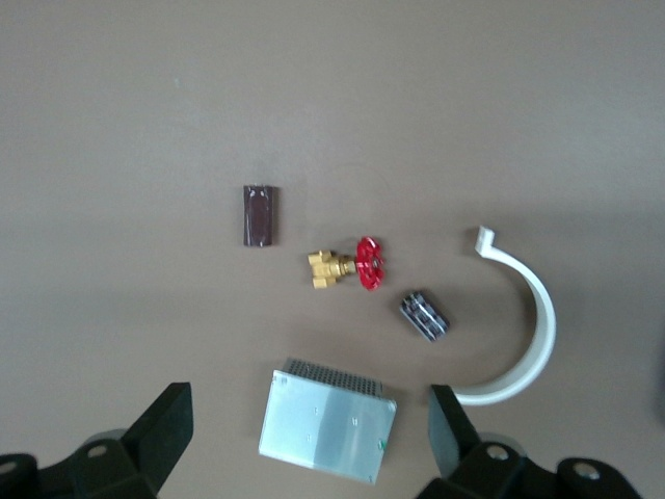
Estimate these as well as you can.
Query: to get to the grey metal box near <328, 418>, which way does the gripper go and how far on each axis
Result: right: 0.1 inches / down: 5.1 inches / forward: 9.5 inches
Query: Would the dark brown cylindrical electrolytic capacitor remain out ahead of the end effector after it moves 15 inches forward? True or false?
Result: false
Query: Align with the small dark component near <417, 309>: left or right?
Result: right
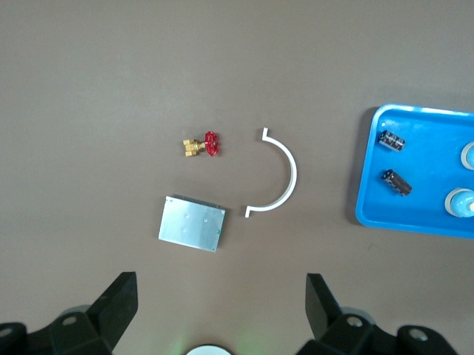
Query: to get to the red valve, which way does the gripper go and how far on each axis
Result: left: 1.9 inches / up: 4.1 inches / forward: 17.1 inches
